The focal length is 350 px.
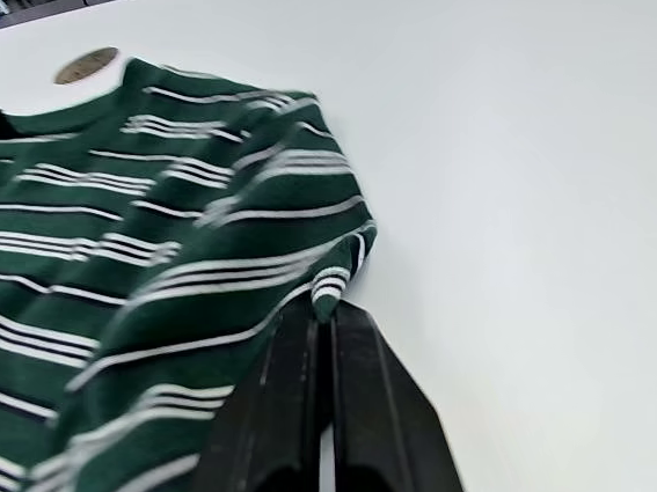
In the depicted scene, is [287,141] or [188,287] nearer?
[188,287]

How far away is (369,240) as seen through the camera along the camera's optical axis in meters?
0.12

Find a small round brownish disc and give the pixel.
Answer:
(87, 65)

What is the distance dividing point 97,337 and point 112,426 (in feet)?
0.11

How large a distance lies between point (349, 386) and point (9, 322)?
0.13 meters

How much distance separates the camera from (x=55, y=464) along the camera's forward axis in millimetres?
91

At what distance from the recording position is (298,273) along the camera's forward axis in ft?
0.36

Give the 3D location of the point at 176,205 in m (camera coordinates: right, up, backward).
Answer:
(-0.062, 0.016, -0.148)

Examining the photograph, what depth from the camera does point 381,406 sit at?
59 mm

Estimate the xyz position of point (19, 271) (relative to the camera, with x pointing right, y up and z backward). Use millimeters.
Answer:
(-121, -10, -140)

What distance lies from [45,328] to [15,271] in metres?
0.04

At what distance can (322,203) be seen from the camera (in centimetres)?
12.3

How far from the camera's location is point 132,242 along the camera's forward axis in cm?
13.7

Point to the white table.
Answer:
(549,141)

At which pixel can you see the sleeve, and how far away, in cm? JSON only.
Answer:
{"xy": [261, 199], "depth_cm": 11.9}

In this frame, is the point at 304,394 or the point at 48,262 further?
the point at 48,262

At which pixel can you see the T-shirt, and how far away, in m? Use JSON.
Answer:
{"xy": [75, 269], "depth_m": 0.134}

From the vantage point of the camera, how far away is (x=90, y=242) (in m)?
0.14

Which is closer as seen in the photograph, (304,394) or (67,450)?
(304,394)

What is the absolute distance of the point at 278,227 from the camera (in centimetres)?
11.5

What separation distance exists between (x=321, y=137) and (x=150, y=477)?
0.13 meters
